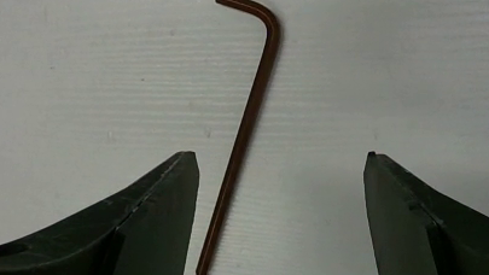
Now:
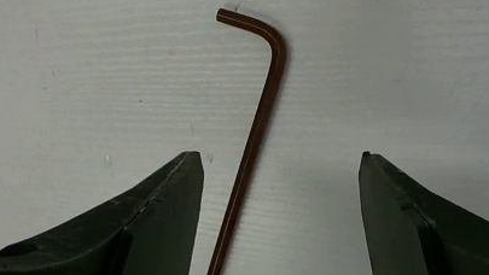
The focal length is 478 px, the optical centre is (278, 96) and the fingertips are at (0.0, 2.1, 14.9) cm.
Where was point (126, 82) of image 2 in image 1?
[129, 61]
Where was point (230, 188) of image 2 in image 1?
[226, 160]
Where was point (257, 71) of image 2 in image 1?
[253, 50]
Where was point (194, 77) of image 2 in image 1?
[194, 56]
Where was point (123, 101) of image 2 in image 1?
[126, 80]
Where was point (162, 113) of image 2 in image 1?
[163, 91]
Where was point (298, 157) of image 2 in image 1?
[293, 132]
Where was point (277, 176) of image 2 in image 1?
[271, 149]
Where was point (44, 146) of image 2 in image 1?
[50, 124]
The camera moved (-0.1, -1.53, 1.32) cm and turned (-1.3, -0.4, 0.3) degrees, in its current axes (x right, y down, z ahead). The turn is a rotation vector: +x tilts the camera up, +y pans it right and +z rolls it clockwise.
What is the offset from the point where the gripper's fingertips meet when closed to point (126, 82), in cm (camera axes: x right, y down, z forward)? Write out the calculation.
Same point in image 1: (129, 61)
Lens distortion: small
Corrected for the turn = (129, 61) rotated by (1.3, 0.4, -0.3) degrees = (132, 51)
Shift in y = 51 − 82 = -31 px
Pixels from centre = 51 − 96 = -45 px
Depth = (focal length × move down − pixels from centre × move ahead) ÷ shift = (478 × (-1.53) − (-45) × 1.32) ÷ (-31) = (-731.34 − (-59.4)) ÷ (-31) = -671.94 ÷ (-31) = 21.7 cm
Right of the camera = (x − centre x) × depth ÷ focal length = (126 − 278) × 21.7 ÷ 478 = -6.9 cm
Down from the camera = (y − centre y) × depth ÷ focal length = (82 − 96) × 21.7 ÷ 478 = -0.6 cm
From the fingertips = (right, down, depth) − fingertips = (-6.9, -0.6, 21.7) − (0.0, 2.1, 14.9) = (-6.9, -2.7, 6.8) cm
Between the fingers? no
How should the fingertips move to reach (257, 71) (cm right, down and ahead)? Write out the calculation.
Same point in image 1: (253, 50)
Lens distortion: small
Corrected for the turn = (253, 50) rotated by (1.3, 0.4, -0.3) degrees = (256, 39)
Shift in y = 39 − 71 = -32 px
Pixels from centre = 39 − 96 = -57 px
Depth = (focal length × move down − pixels from centre × move ahead) ÷ shift = (478 × (-1.53) − (-57) × 1.32) ÷ (-32) = (-731.34 − (-75.24)) ÷ (-32) = -656.1 ÷ (-32) = 20.5 cm
Right of the camera = (x − centre x) × depth ÷ focal length = (257 − 278) × 20.5 ÷ 478 = -0.9 cm
Down from the camera = (y − centre y) × depth ÷ focal length = (71 − 96) × 20.5 ÷ 478 = -1.1 cm
From the fingertips = (right, down, depth) − fingertips = (-0.9, -1.1, 20.5) − (0.0, 2.1, 14.9) = (-0.9, -3.2, 5.6) cm
Between the fingers? no
